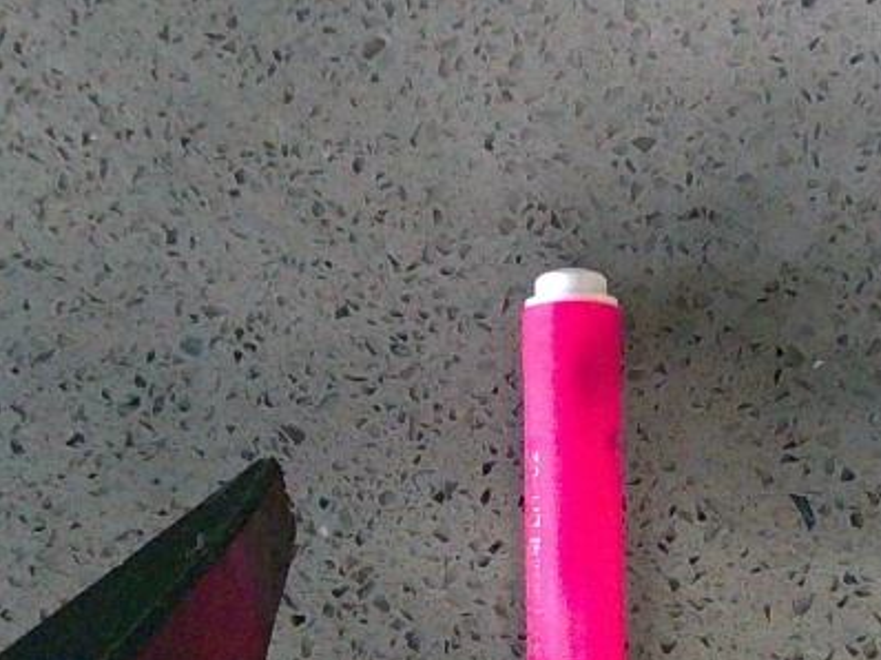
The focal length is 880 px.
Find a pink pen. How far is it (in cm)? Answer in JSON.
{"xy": [574, 530], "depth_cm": 13.0}
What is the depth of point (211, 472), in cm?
14.6
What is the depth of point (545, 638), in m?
0.13
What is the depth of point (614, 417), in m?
0.13
